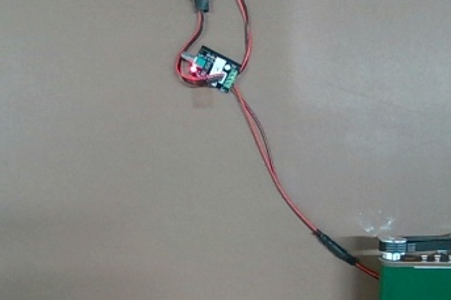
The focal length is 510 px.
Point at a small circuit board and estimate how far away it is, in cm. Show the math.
Location: (211, 63)
Endpoints: (193, 59), (234, 79)
Apparent span = sqrt((234 - 193)^2 + (79 - 59)^2) = 46 px
True span: about 5.0 cm
Distance from the camera = focal length * true span / apparent span = 510 * 5.0 / 46 = 55.4 cm
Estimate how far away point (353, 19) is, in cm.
56.3
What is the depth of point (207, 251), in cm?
59.2
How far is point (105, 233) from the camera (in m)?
0.590
